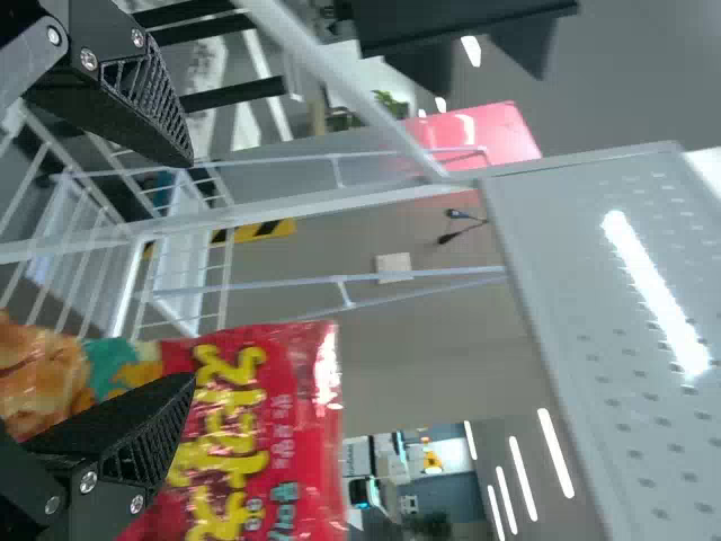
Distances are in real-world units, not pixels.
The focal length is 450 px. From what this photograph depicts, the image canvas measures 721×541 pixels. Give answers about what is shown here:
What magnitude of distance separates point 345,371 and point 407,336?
0.234 metres

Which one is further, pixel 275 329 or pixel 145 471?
pixel 275 329

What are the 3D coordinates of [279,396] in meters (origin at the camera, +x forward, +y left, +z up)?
(0.274, 0.053, -0.080)

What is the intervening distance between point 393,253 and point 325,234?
0.292 meters

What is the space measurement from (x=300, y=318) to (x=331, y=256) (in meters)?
0.312

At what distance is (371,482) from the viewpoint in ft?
12.845

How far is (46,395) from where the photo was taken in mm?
246

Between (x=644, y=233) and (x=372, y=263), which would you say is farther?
(x=372, y=263)

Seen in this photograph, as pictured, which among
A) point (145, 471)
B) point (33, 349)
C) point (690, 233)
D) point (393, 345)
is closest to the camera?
point (145, 471)

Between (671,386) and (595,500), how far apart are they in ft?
0.314

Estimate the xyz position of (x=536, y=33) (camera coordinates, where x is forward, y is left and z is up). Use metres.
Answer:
(1.459, -0.567, 0.780)

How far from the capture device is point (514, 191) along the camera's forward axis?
409mm

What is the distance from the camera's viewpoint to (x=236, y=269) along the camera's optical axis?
173.9 centimetres

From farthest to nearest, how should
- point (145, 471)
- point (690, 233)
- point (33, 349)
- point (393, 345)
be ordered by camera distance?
point (393, 345), point (690, 233), point (33, 349), point (145, 471)

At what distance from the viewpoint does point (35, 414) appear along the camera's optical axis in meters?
0.238

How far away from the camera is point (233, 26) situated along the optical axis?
1.765 m

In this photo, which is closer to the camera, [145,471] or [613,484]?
[145,471]

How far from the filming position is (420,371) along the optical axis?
4.931 ft

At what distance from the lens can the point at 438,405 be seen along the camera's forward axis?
1.789 m

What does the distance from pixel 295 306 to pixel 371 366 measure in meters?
0.355

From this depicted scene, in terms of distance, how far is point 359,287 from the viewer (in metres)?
1.598

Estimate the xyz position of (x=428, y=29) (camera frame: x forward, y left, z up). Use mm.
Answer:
(1414, -202, 765)

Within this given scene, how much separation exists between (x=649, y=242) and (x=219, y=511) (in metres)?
0.365
